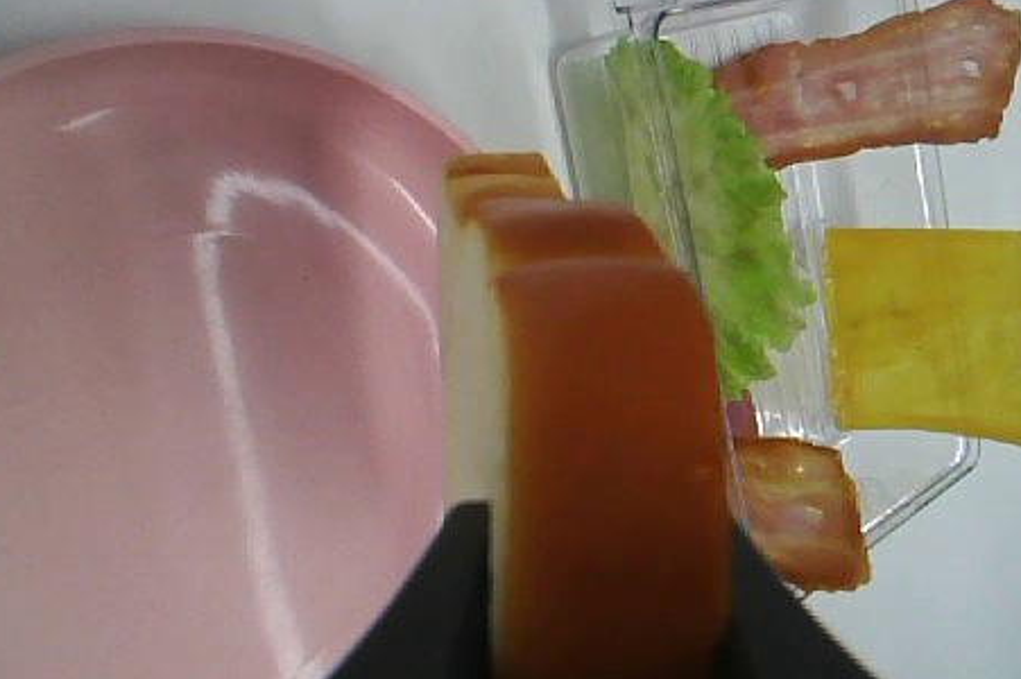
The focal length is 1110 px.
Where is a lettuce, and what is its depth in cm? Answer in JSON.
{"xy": [754, 293], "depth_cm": 31.1}
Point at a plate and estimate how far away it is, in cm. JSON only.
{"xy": [150, 370], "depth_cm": 25.9}
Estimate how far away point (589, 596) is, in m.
0.085
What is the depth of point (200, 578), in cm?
27.0
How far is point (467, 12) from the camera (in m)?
0.326
